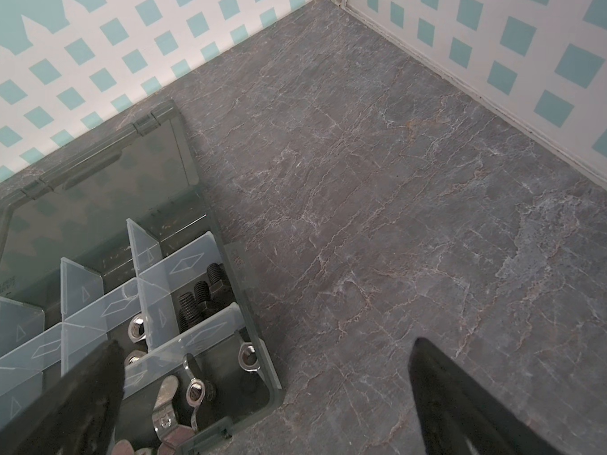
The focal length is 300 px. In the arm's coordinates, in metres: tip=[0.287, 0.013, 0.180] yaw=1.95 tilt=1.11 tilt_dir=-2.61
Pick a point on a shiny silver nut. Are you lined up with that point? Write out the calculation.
Shiny silver nut: pixel (248, 362)
Spot straight below the gripper: (331, 394)
Error right in the image: about -0.060 m
Error up in the image: about 0.021 m
Image right, in the arm's axes = (cos(yaw), sin(yaw)) = (cos(1.95), sin(1.95)) = (-0.370, 0.929)
Image up, in the arm's axes = (-sin(yaw), cos(yaw)) = (-0.929, -0.370)
Move = error right * image right + error up * image up = -0.060 * (-0.370, 0.929) + 0.021 * (-0.929, -0.370) = (0.003, -0.064) m
New position = tip + move = (0.287, 0.013) + (0.003, -0.064) = (0.290, -0.051) m
Length of the move = sqrt(0.003^2 + (-0.064)^2) = 0.064 m
Lined up (within 0.02 m)? 0.064 >= 0.02, so no
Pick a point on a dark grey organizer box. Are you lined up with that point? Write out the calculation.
Dark grey organizer box: pixel (114, 213)
Spot straight below the gripper: (331, 394)
Error right in the image: about -0.253 m
Error up in the image: about 0.192 m
Image right, in the arm's axes = (cos(yaw), sin(yaw)) = (cos(1.95), sin(1.95)) = (-0.370, 0.929)
Image up, in the arm's axes = (-sin(yaw), cos(yaw)) = (-0.929, -0.370)
Move = error right * image right + error up * image up = -0.253 * (-0.370, 0.929) + 0.192 * (-0.929, -0.370) = (-0.085, -0.306) m
New position = tip + move = (0.287, 0.013) + (-0.085, -0.306) = (0.202, -0.293) m
Length of the move = sqrt((-0.085)^2 + (-0.306)^2) = 0.318 m
Lined up (within 0.02 m)? 0.318 >= 0.02, so no
